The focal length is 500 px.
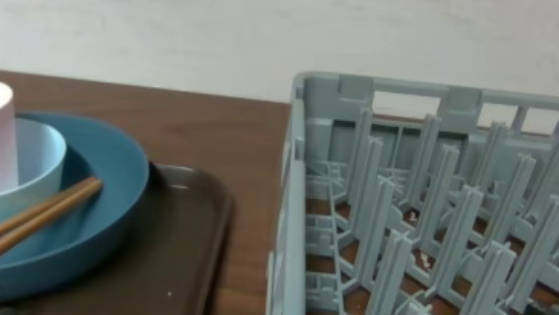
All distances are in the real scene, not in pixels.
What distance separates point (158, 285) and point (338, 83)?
0.22 m

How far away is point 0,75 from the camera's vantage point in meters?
0.62

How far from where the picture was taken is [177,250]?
363 millimetres

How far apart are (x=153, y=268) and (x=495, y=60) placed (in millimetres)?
458

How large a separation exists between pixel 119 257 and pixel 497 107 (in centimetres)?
40.4

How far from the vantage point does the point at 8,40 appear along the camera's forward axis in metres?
0.62

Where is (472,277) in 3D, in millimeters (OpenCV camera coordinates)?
(135, 84, 349)

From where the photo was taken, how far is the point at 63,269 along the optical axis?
28.9 centimetres

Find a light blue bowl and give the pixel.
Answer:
[40, 164]

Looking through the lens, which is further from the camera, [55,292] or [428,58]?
[428,58]

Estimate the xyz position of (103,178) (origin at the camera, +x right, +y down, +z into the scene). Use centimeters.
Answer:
(-14.0, 1.6, 38.7)

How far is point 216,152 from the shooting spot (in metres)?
0.50

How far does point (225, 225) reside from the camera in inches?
15.13

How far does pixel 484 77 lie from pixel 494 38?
4.5 centimetres

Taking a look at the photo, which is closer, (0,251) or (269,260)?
(0,251)

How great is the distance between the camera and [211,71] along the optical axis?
616 mm

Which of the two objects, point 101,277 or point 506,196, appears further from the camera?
point 506,196

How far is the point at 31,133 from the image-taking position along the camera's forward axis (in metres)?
0.39
